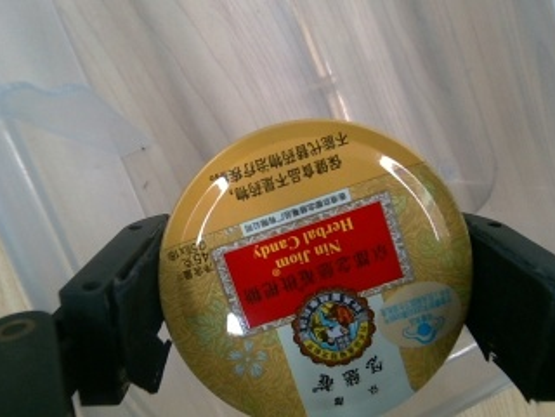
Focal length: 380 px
**Question:** For this image, determine the depth of the candy tin near (313, 284). Use m. Tell me briefly.
**Answer:** Looks like 0.078 metres.

**Question:** Give me the range from the camera to the surface at (349, 369). Use m. Tell me briefly.
**Answer:** Roughly 0.080 metres from the viewpoint.

**Question:** What is the distance between the camera and the surface at (448, 73)? Use m. Tell me briefly.
**Answer:** That's 0.191 metres.

**Question:** By what amount is the surface at (117, 178) deeper than the surface at (299, 251)? Use m. Tell me briefly.
**Answer:** Roughly 0.092 metres farther from the camera.

**Question:** I want to know how far the surface at (117, 178) is from the candy tin near (313, 284). Use m. Tell me briefly.
**Answer:** Estimated: 0.125 metres.

**Question:** From where the camera sits, does the surface at (441, 244) lie nearer than the surface at (208, 99)? Answer yes or no.
**Answer:** yes

